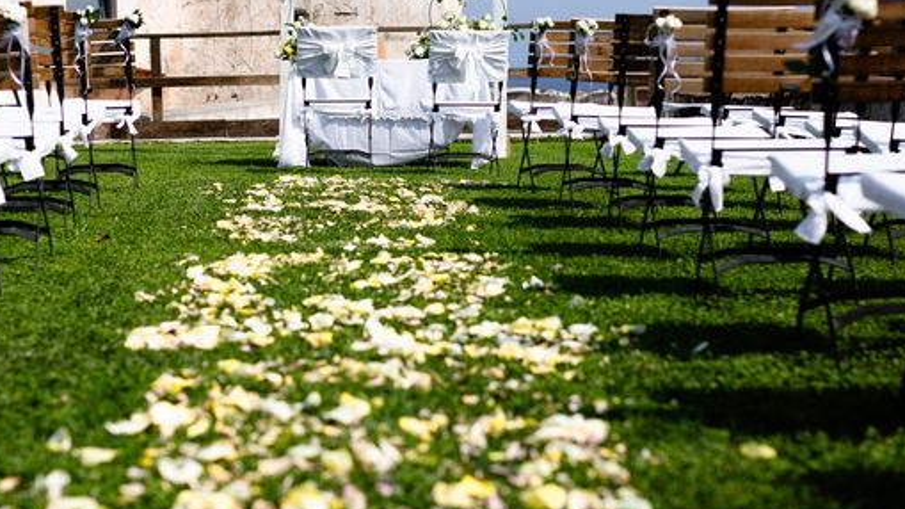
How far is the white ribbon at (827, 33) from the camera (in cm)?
362.9
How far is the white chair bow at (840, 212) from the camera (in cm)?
348.4
